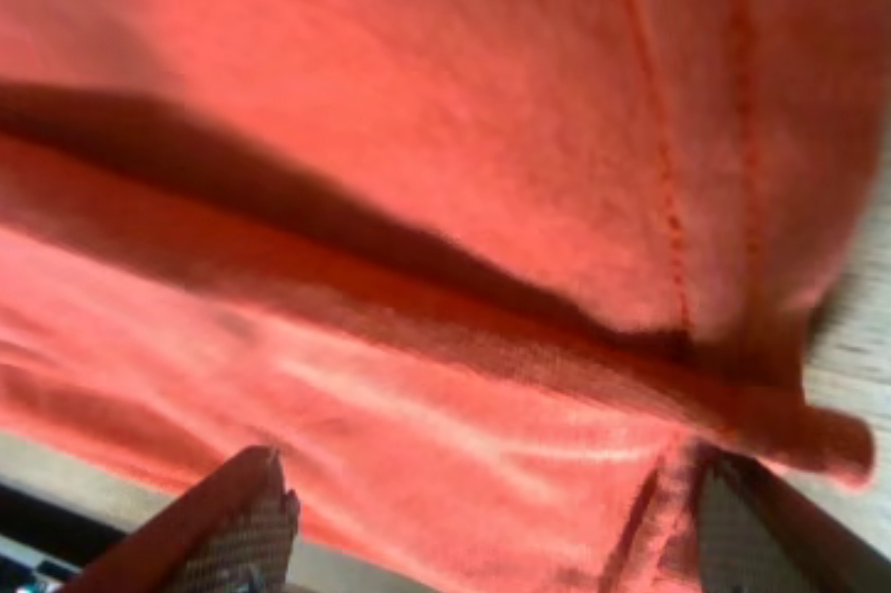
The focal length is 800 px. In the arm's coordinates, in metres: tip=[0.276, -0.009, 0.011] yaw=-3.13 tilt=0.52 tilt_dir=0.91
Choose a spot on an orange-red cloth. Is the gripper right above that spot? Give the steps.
Orange-red cloth: pixel (299, 87)
Spot straight below the gripper: (520, 410)
Error right in the image ~ -0.028 m
Error up in the image ~ 0.039 m
Image right, in the arm's axes = (cos(yaw), sin(yaw)) = (cos(-3.13), sin(-3.13)) = (-1.000, -0.012)
Image up, in the arm's axes = (-sin(yaw), cos(yaw)) = (0.012, -1.000)
Move = error right * image right + error up * image up = -0.028 * (-1.000, -0.012) + 0.039 * (0.012, -1.000) = (0.028, -0.039) m
Target = tip + move = (0.276, -0.009) + (0.028, -0.039) = (0.304, -0.048) m
Length of the move = sqrt(0.028**2 + (-0.039)**2) = 0.048 m
Lined up (within 0.02 m)? 0.048 >= 0.02, so no
